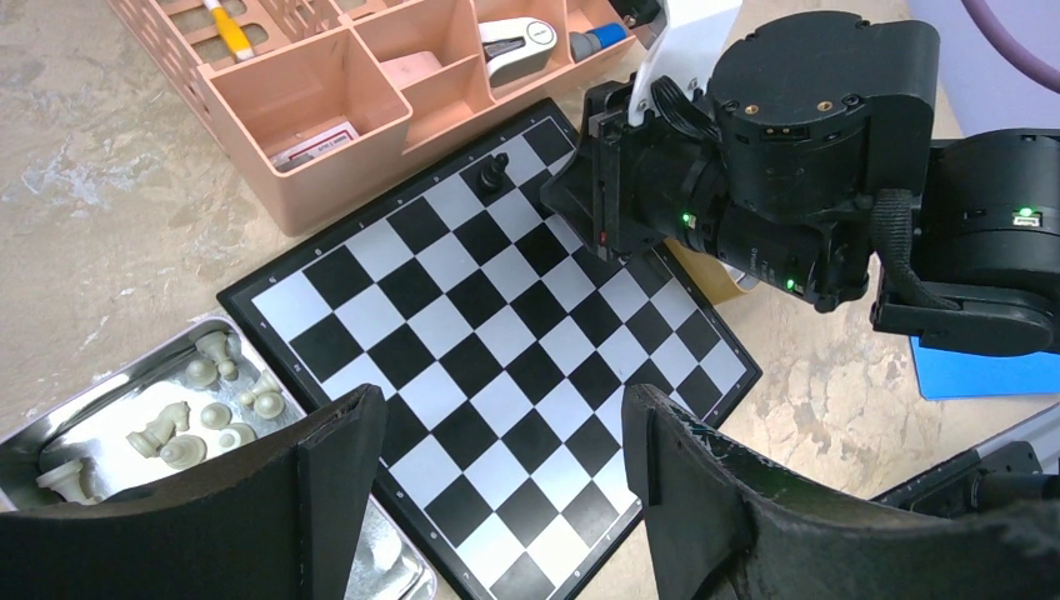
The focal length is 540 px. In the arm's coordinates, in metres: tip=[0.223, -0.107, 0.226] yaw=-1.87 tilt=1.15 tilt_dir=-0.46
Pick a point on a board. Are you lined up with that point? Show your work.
Board: at (446, 300)
Going straight down, the gripper lands at: (409, 434)
Error right in the picture ≈ 0.017 m
Error up in the picture ≈ 0.086 m
Picture right, in the arm's axes = (cos(yaw), sin(yaw)) = (cos(-1.87), sin(-1.87)) = (-0.295, -0.956)
Picture up, in the arm's axes = (-sin(yaw), cos(yaw)) = (0.956, -0.295)
Move = error right × picture right + error up × picture up = 0.017 × (-0.295, -0.956) + 0.086 × (0.956, -0.295) = (0.077, -0.042) m
Goal = tip + move = (0.223, -0.107) + (0.077, -0.042) = (0.300, -0.149) m
Distance to move = √(0.077² + (-0.042)²) = 0.088 m
Lined up (within 0.02 m)? 0.088 ≥ 0.02, so no
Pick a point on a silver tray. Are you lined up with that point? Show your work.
Silver tray: at (79, 431)
Going straight down, the gripper lands at: (409, 434)
Error right in the picture ≈ -0.169 m
Error up in the picture ≈ -0.003 m
Picture right, in the arm's axes = (cos(yaw), sin(yaw)) = (cos(-1.87), sin(-1.87)) = (-0.295, -0.956)
Picture up, in the arm's axes = (-sin(yaw), cos(yaw)) = (0.956, -0.295)
Move = error right × picture right + error up × picture up = -0.169 × (-0.295, -0.956) + (-0.003) × (0.956, -0.295) = (0.047, 0.162) m
Goal = tip + move = (0.223, -0.107) + (0.047, 0.162) = (0.270, 0.055) m
Distance to move = √(0.047² + 0.162²) = 0.169 m
Lined up (within 0.02 m)? 0.169 ≥ 0.02, so no
